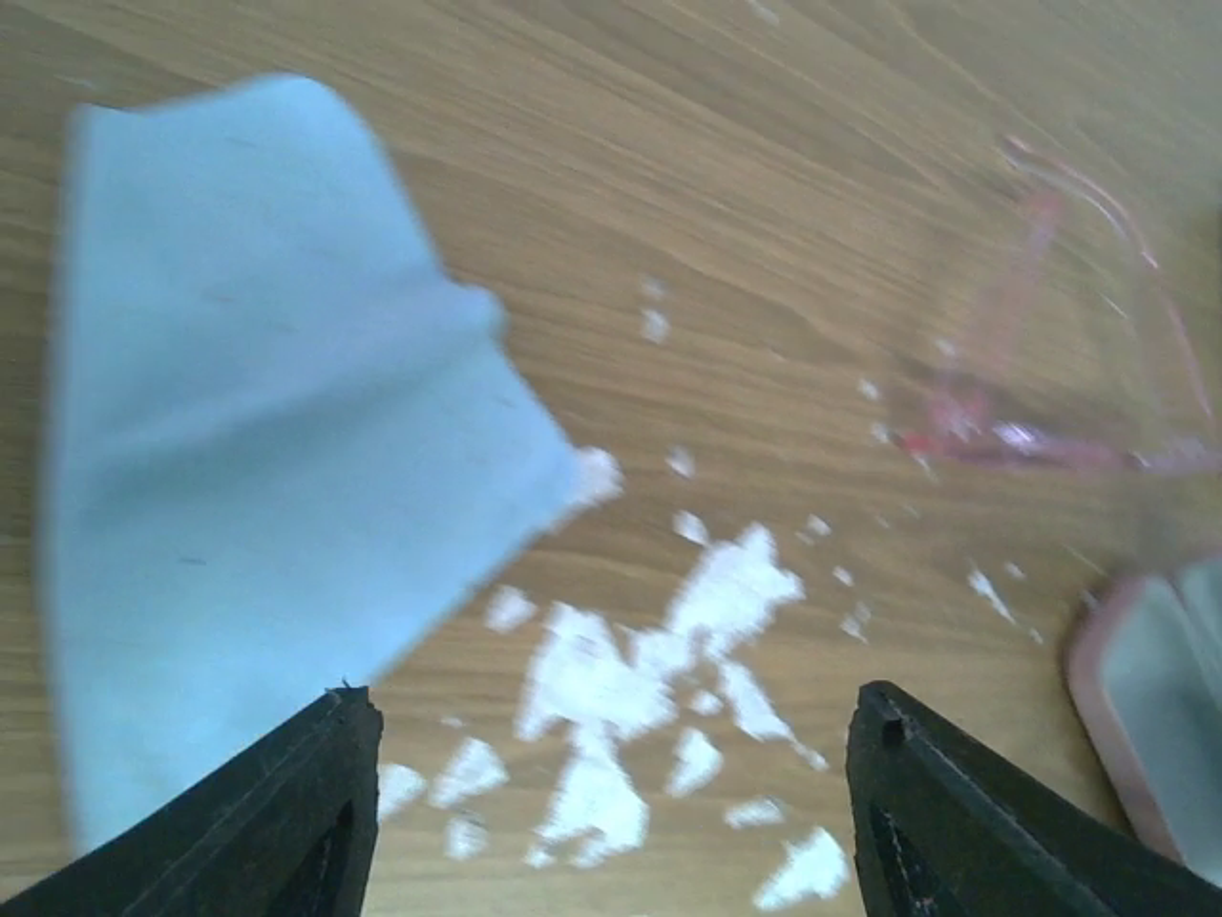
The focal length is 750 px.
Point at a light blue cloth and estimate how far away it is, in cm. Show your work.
Position in the image: (302, 449)
Opposite edges: (43, 481), (548, 415)
Size in the image = sqrt((548 - 43)**2 + (481 - 415)**2) = 509 px
Physical size ~ 10.6 cm
Distance from the camera = focal length * physical size / size in the image = 750 * 10.6 / 509 = 15.6 cm
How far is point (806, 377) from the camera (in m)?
0.237
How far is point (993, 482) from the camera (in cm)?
27.5
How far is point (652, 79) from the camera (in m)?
0.222
